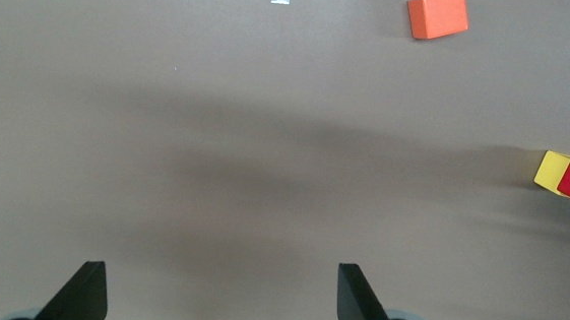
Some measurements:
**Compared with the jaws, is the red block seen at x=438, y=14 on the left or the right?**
Right

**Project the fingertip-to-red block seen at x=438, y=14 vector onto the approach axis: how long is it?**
~12.3 in

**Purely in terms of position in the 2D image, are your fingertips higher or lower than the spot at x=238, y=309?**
Higher

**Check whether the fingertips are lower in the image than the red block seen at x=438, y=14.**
Yes

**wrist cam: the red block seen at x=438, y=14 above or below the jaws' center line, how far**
6.4 in up

